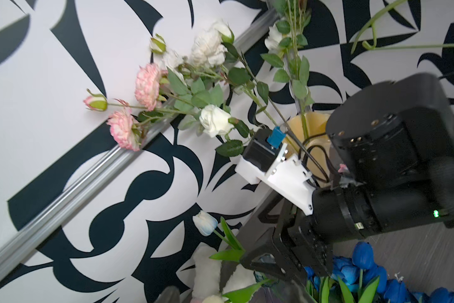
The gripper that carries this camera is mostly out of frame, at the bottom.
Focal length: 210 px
Query: How far must I translate sideways so my jaws align with the blue tulip @ (445,301)?
Result: right by 0.324 meters
Query: To have my jaws aim straight at the blue tulip @ (445,301), which way in my camera view: up or down?
Result: down
Query: How far ahead along the tool axis is the blue tulip @ (445,301) from the TCP?
Result: 0.142 meters
